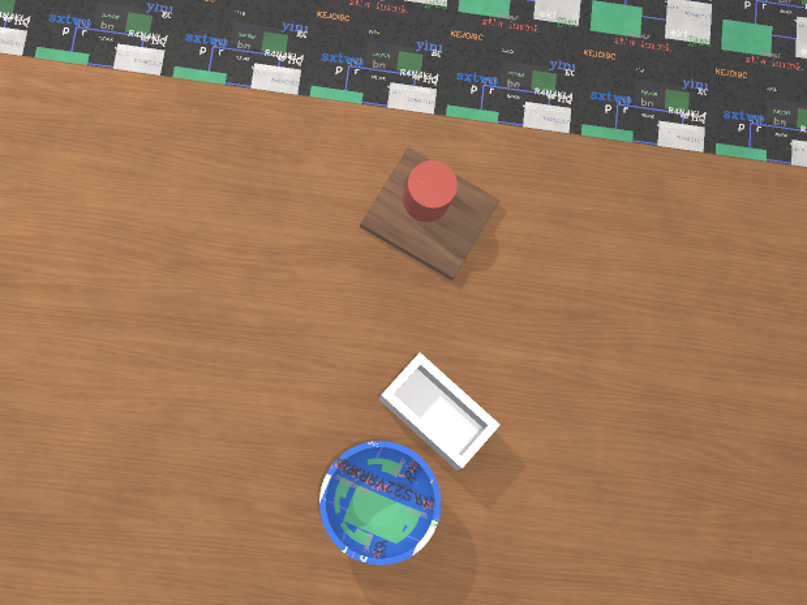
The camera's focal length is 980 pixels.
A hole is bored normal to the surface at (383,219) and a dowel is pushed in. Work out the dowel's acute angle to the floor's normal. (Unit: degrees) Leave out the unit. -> 0
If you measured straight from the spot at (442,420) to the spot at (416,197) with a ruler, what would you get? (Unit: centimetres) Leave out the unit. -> 16.9
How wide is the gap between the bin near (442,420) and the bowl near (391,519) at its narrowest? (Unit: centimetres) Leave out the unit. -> 1.7
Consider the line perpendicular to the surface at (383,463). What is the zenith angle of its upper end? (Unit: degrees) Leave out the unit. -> 51
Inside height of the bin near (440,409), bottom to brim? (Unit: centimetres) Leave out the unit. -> 2.2
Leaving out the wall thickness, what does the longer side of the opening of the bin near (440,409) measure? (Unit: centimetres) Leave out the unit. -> 6.7
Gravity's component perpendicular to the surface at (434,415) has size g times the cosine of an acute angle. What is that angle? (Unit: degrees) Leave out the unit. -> 0
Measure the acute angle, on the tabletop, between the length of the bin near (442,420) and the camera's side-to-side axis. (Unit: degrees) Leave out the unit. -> 42
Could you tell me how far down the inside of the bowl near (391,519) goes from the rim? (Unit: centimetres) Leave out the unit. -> 3.5
